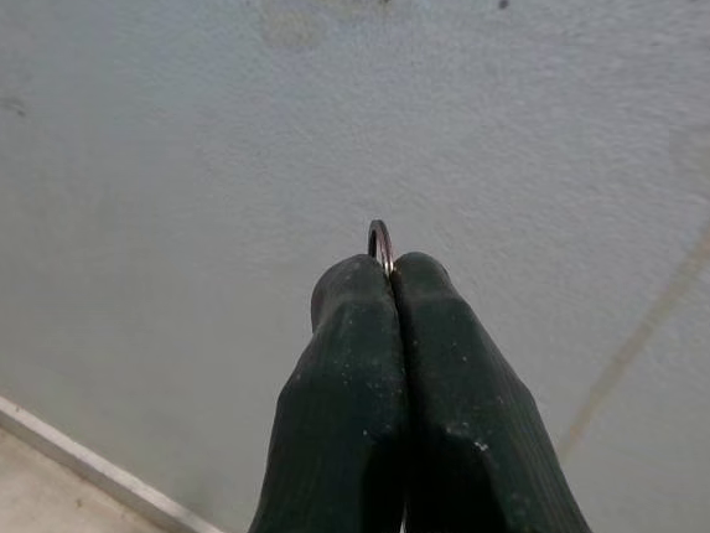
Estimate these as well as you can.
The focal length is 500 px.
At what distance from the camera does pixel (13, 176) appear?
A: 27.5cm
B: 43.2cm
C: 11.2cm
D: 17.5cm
B
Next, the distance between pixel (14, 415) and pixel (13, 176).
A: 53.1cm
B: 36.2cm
A
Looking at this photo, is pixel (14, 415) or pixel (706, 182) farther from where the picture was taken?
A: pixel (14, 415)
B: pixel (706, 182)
A
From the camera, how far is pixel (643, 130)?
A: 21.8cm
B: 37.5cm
A
